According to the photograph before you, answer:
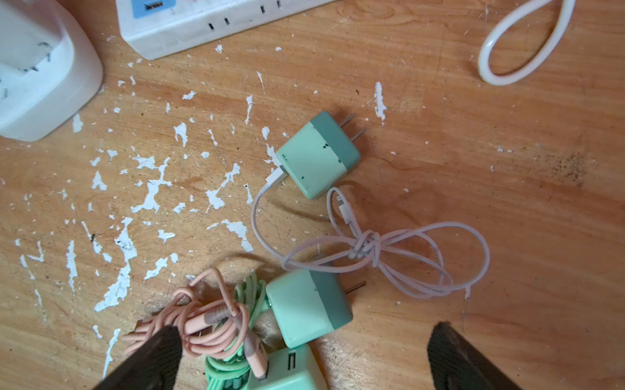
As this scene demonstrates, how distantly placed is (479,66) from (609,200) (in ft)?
0.397

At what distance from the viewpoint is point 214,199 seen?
0.674 feet

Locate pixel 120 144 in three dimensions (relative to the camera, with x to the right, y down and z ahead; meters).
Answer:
(-0.161, -0.040, 0.215)

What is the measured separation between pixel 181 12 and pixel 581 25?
0.295 metres

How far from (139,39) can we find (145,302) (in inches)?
7.44

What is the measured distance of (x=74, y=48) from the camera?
0.195 m

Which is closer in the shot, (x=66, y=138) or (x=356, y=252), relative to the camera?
(x=356, y=252)

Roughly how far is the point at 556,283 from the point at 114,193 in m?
0.332

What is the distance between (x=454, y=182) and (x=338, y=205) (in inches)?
3.35

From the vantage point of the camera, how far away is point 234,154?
0.207 meters

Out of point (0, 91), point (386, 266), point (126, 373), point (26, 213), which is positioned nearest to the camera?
point (126, 373)

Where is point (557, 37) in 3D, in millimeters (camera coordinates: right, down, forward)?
(174, -105, 189)

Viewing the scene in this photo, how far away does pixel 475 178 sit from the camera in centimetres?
19.3

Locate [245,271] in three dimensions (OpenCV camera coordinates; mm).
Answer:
(-51, 54, 199)

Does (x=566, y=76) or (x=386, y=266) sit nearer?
(x=386, y=266)

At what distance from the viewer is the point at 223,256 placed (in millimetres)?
201

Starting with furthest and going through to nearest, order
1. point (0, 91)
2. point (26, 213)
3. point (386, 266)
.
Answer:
point (26, 213) → point (0, 91) → point (386, 266)

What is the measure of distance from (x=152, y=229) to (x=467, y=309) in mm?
238

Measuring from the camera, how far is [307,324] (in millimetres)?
167

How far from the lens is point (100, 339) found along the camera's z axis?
0.202 meters

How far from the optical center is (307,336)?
6.58 inches

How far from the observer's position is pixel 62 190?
0.216 meters
